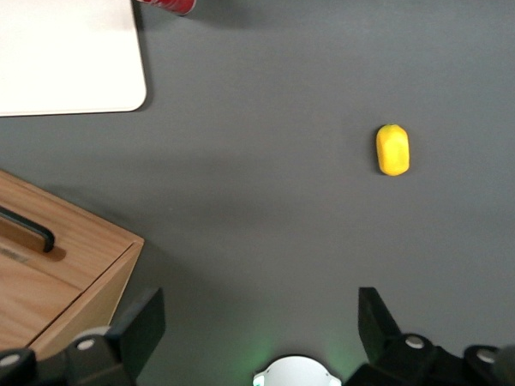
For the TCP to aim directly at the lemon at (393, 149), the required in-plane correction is 18.0 cm to the right and 5.6 cm up.
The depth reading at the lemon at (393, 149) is 49.1 cm.
